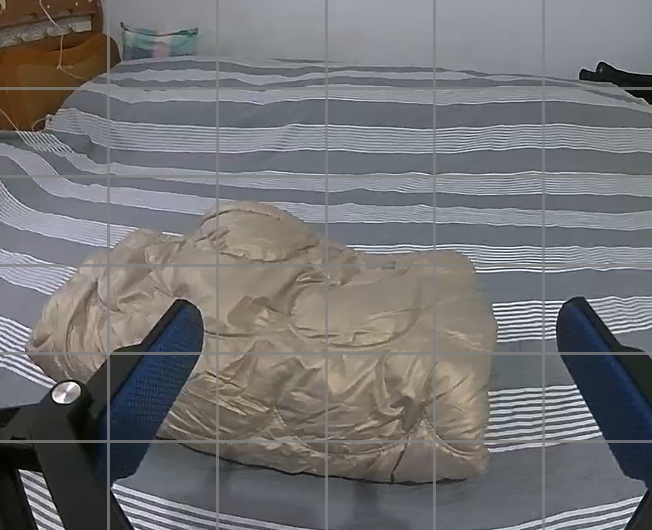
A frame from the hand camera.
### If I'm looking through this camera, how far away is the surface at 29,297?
591 millimeters

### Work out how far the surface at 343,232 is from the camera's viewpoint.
807 millimeters

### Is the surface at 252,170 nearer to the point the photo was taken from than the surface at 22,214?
Nope

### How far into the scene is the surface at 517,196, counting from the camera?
909 millimeters

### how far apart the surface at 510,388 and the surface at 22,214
1032 millimeters

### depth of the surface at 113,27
1665 millimeters

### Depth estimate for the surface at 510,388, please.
444 millimeters

